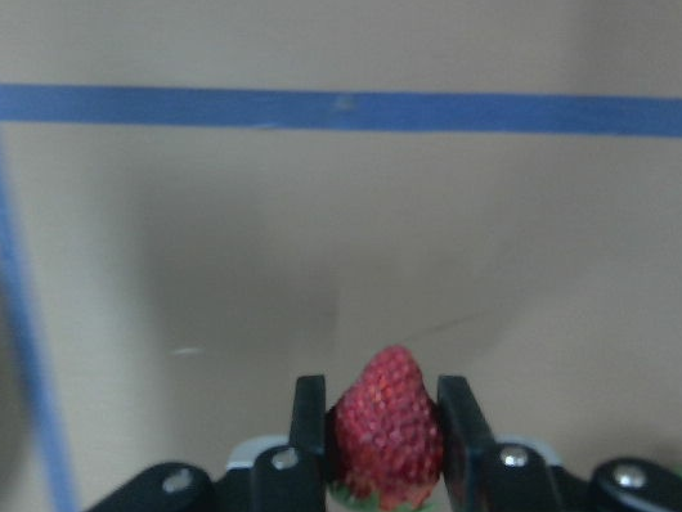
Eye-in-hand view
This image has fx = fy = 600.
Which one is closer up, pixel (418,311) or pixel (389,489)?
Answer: Pixel (389,489).
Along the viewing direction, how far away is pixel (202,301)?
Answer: 17.3 centimetres.
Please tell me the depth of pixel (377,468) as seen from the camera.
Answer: 13.0 centimetres.
